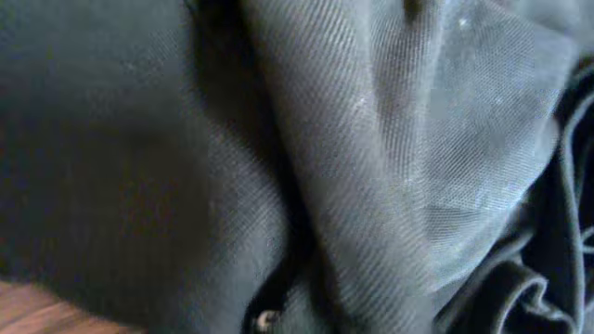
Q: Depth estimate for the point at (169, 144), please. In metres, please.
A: 0.080
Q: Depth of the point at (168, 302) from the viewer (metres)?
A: 0.078
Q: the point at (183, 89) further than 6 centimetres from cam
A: Yes
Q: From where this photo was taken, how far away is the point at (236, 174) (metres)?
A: 0.082
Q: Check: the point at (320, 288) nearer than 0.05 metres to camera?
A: No
